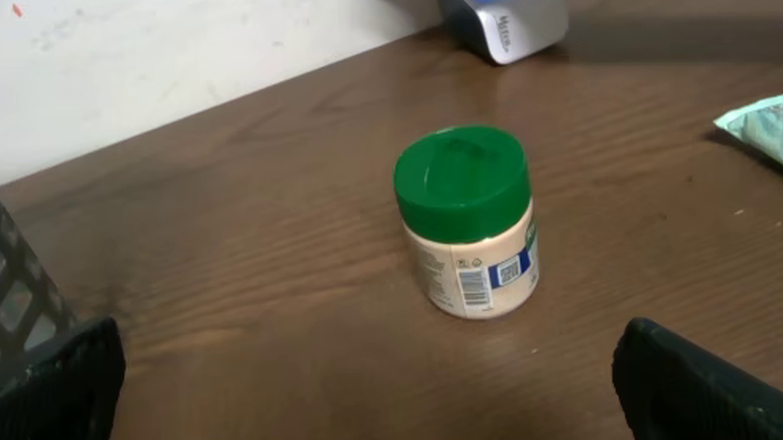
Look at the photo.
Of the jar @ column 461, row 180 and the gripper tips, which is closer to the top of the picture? the jar @ column 461, row 180
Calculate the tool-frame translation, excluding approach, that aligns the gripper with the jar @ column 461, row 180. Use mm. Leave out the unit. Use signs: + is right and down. [47, 44]
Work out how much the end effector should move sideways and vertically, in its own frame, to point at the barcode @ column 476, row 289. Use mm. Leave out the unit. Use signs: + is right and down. [57, 100]
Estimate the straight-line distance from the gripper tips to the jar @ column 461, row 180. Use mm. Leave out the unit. 160
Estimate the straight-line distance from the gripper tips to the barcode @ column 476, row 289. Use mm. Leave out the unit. 178
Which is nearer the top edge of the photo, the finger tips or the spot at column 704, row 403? the finger tips
